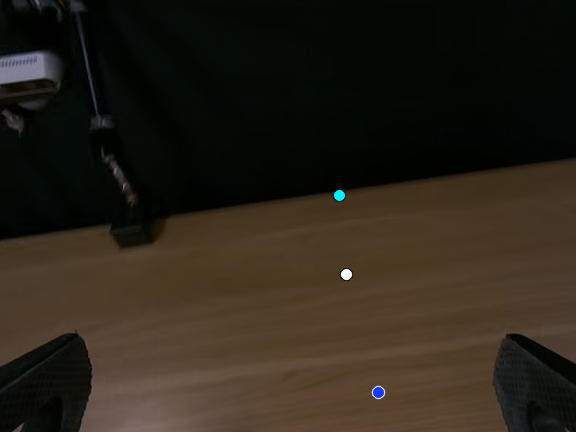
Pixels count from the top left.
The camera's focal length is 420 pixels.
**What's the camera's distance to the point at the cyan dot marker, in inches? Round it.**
roughly 23 inches

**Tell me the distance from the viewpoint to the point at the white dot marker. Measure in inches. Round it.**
roughly 19 inches

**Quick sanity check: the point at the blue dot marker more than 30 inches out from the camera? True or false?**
false

